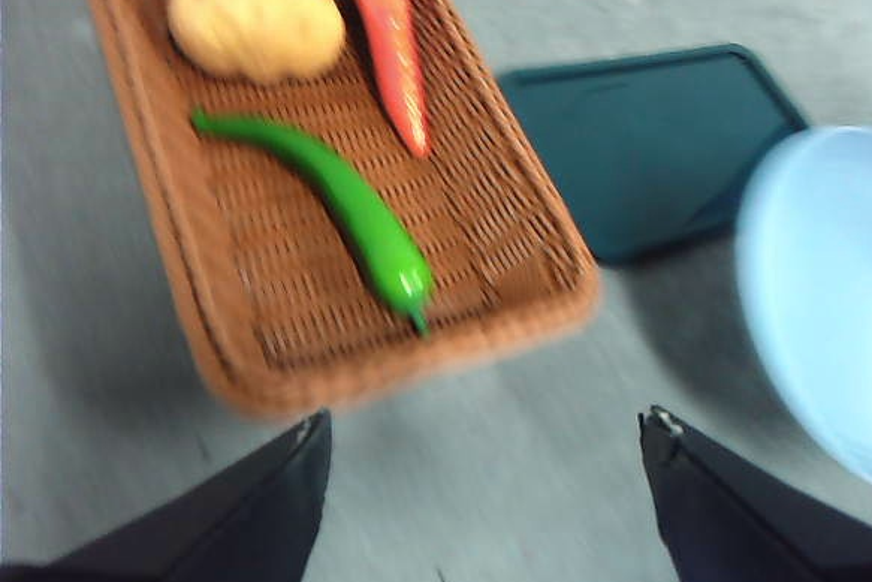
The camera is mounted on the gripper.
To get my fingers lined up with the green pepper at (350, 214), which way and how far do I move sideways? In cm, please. left: 7.2 centimeters
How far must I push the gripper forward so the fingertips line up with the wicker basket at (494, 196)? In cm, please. ~26.6 centimeters
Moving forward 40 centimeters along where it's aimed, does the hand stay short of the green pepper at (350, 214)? no
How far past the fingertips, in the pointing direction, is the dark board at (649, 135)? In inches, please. ~15.9 inches
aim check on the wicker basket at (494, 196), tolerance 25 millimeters yes
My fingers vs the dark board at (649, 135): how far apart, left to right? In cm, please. right: 12.0 centimeters
